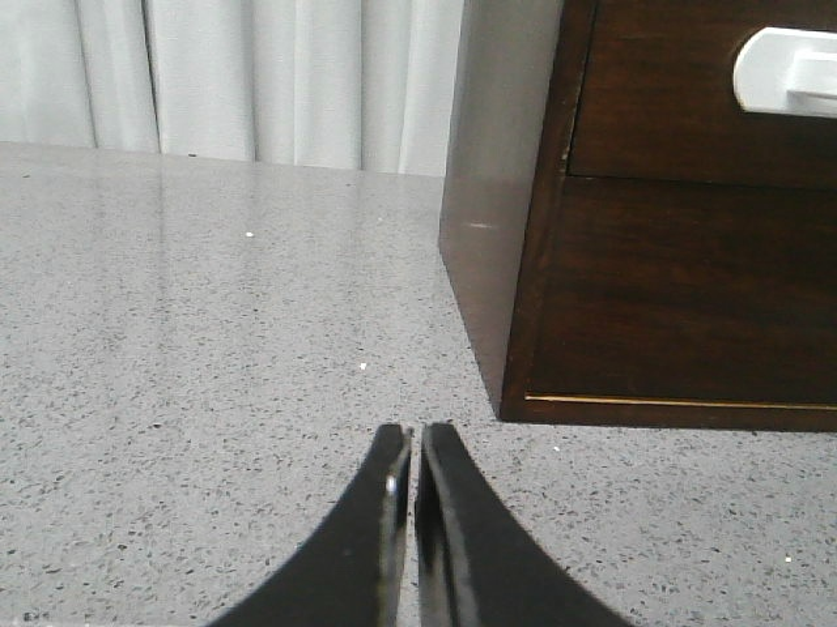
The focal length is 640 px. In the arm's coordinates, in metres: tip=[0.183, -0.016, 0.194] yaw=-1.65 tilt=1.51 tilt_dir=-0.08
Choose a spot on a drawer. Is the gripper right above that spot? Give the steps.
Drawer: at (661, 116)
Spot straight below the gripper: below the picture
Error right in the picture ≈ 0.092 m
Error up in the picture ≈ 0.160 m
Picture right, in the arm's axes = (cos(yaw), sin(yaw)) = (cos(-1.65), sin(-1.65)) = (-0.079, -0.997)
Picture up, in the arm's axes = (-sin(yaw), cos(yaw)) = (0.997, -0.079)
Move = error right × picture right + error up × picture up = 0.092 × (-0.079, -0.997) + 0.160 × (0.997, -0.079) = (0.152, -0.104) m
Target = tip + move = (0.183, -0.016) + (0.152, -0.104) = (0.335, -0.120) m
Length of the move = √(0.152² + (-0.104)²) = 0.184 m
Lined up (within 0.02 m)? 0.184 ≥ 0.02, so no
